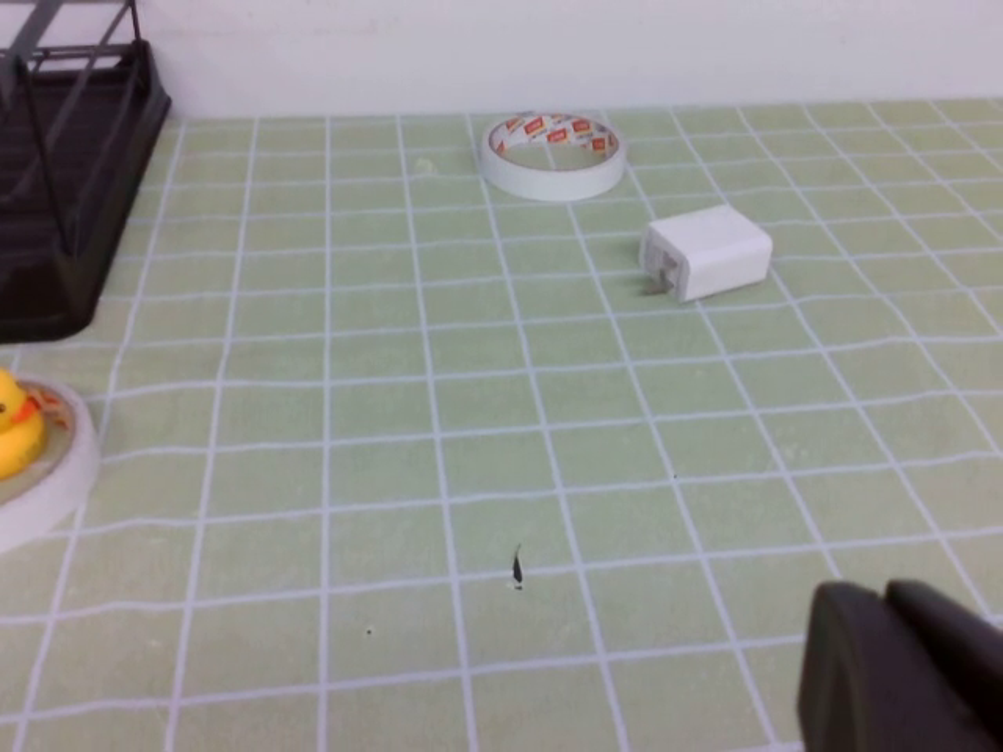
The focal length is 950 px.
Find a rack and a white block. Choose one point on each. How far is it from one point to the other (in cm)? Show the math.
Rack: at (60, 249), depth: about 45.5 cm
White block: at (712, 251), depth: about 48.7 cm
Offset in the image plane: about 31.7 cm
Depth offset = 48.7 - 45.5 = 3.2 cm
Distance = sqrt(offset in the image plane^2 + depth offset^2) = sqrt(31.7^2 + 3.2^2) = 31.9 cm
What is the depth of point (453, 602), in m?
0.349
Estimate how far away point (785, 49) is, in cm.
68.4
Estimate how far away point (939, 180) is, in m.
0.609
